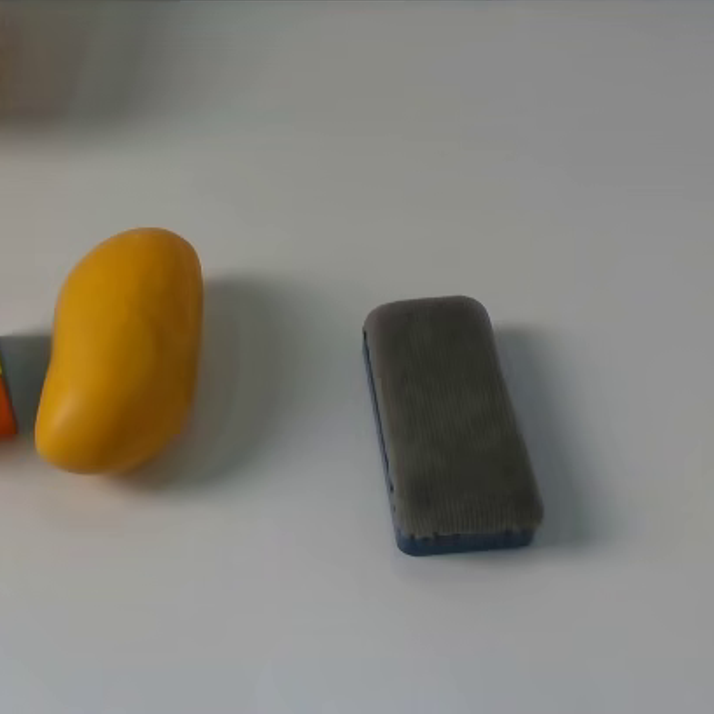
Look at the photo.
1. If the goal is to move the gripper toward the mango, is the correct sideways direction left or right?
left
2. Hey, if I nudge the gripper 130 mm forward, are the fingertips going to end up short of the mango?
Yep
